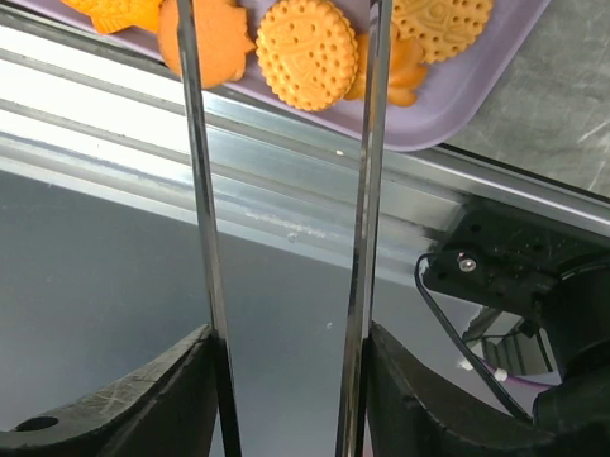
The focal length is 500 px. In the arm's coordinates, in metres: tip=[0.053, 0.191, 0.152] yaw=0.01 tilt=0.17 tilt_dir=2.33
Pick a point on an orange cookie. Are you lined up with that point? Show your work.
Orange cookie: at (222, 36)
Going straight down, the gripper lands at: (331, 129)
Offset right in the image ≈ -0.048 m
Offset up in the image ≈ 0.044 m
Image right, in the arm's axes = (cos(yaw), sin(yaw)) = (cos(0.01), sin(0.01)) = (1.000, 0.010)
Image up, in the arm's axes = (-sin(yaw), cos(yaw)) = (-0.010, 1.000)
Move = offset right × image right + offset up × image up = -0.048 × (1.000, 0.010) + 0.044 × (-0.010, 1.000) = (-0.048, 0.044) m
New position = tip + move = (0.053, 0.191) + (-0.048, 0.044) = (0.005, 0.235) m
Length of the move = √((-0.048)² + 0.044²) = 0.065 m
Lined up (within 0.02 m)? 0.065 ≥ 0.02, so no
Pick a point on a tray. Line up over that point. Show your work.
Tray: at (458, 85)
Going straight down, the gripper lands at: (331, 129)
Offset right in the image ≈ 0.058 m
Offset up in the image ≈ 0.020 m
Image right, in the arm's axes = (cos(yaw), sin(yaw)) = (cos(0.01), sin(0.01)) = (1.000, 0.010)
Image up, in the arm's axes = (-sin(yaw), cos(yaw)) = (-0.010, 1.000)
Move = offset right × image right + offset up × image up = 0.058 × (1.000, 0.010) + 0.020 × (-0.010, 1.000) = (0.058, 0.021) m
New position = tip + move = (0.053, 0.191) + (0.058, 0.021) = (0.111, 0.212) m
Length of the move = √(0.058² + 0.021²) = 0.062 m
Lined up before moving (within 0.02 m)? 0.062 ≥ 0.02, so no
